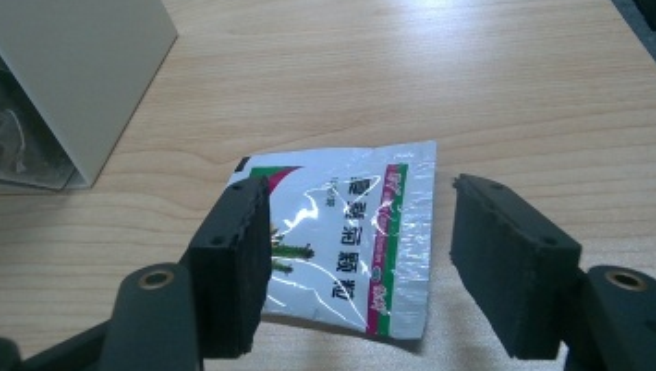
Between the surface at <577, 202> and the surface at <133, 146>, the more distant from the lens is the surface at <133, 146>.
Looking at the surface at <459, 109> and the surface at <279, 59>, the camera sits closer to the surface at <459, 109>.
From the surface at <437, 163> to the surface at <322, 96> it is 7 centimeters.
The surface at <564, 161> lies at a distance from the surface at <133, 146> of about 19 centimeters.
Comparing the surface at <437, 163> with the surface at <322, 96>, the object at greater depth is the surface at <322, 96>.
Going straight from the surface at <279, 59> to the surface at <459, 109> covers 10 centimeters.
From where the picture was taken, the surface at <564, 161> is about 15 centimeters away.
